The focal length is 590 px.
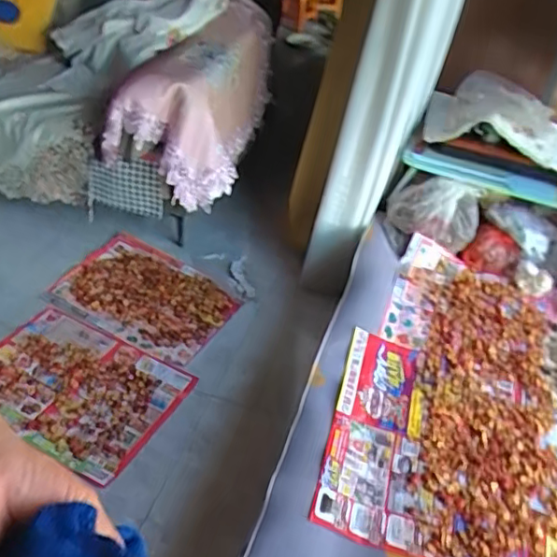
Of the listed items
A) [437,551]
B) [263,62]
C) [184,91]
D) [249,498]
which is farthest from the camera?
[263,62]

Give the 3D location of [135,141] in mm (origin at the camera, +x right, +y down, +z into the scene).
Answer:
(-493, -473, 2043)

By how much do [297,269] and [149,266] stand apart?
60.5cm

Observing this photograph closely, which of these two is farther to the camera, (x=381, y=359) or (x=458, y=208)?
(x=458, y=208)

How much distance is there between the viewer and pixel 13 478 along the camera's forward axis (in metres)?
0.346

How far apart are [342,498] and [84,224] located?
1.592m

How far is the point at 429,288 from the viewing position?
175.1 centimetres

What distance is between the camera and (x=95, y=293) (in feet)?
6.890

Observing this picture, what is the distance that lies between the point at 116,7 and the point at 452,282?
1825 mm

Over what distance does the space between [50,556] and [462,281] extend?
1.615 meters

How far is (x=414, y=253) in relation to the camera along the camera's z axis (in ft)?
6.024

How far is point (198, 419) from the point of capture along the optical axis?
5.424 ft

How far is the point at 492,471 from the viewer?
127.5 centimetres

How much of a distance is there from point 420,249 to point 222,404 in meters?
0.767

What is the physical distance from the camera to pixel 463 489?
1240 millimetres

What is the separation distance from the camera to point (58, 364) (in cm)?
178.0

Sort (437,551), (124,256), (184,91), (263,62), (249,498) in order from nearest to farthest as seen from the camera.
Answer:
(437,551), (249,498), (184,91), (124,256), (263,62)

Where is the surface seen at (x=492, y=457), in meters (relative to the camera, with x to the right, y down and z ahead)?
(0.471, 0.395, 1.303)

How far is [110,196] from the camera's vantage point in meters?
2.232

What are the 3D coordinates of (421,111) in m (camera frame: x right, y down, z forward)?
(0.494, -0.575, 2.037)

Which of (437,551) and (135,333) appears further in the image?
(135,333)

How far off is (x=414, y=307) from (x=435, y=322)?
78 millimetres

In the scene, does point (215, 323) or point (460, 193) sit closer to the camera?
point (460, 193)
